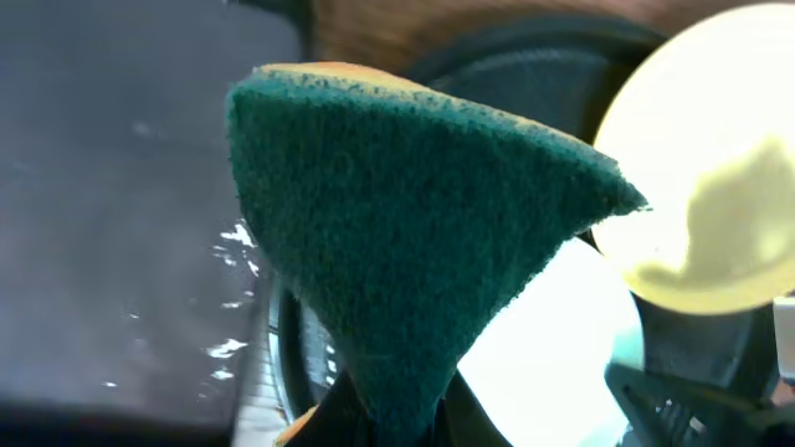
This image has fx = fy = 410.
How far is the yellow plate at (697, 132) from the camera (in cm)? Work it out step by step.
Real size ≈ 18.3 cm
Edges: (694, 26), (694, 313)
Size in the image = 313 - 26 = 287 px
Depth = focal length × real size / size in the image = 410 × 18.3 / 287 = 26.1 cm
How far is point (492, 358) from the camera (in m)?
0.263
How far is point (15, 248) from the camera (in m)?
0.214
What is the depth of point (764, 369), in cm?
30.6
